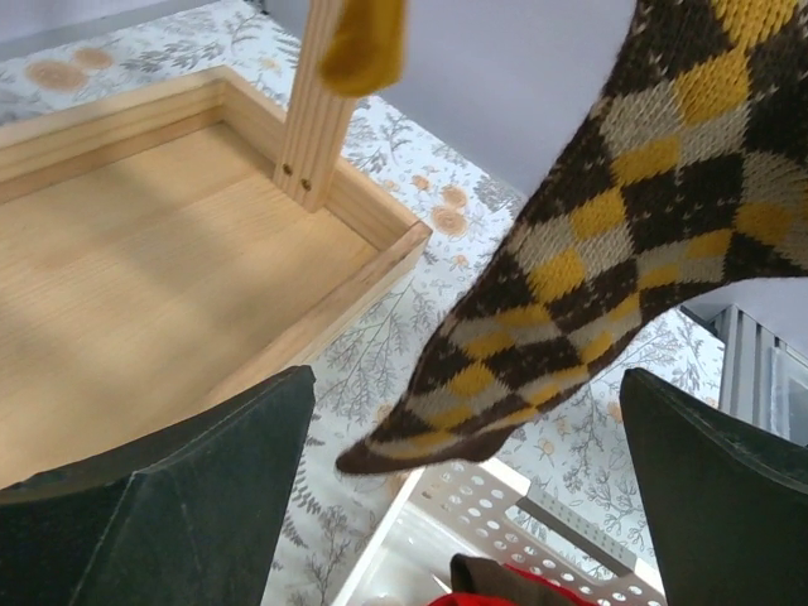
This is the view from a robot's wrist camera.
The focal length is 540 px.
[request] Left or right of the gripper: the floral cloth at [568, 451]? Tell me briefly.
[reply] Right, no doubt.
[request] How far past the fingertips, in the pointing direction, is the basket at [445, 520]? Tell me briefly.
[reply] Around 4.3 centimetres forward.
[request] Give the horizontal offset in the image from the fingertips to the basket at [445, 520]. Tell me briefly.
[reply] Maybe 1.9 centimetres to the left.
[request] how far do the fingers have to go forward to get to the floral cloth
Tell me briefly.
[reply] Roughly 12.0 centimetres ahead of the tips.
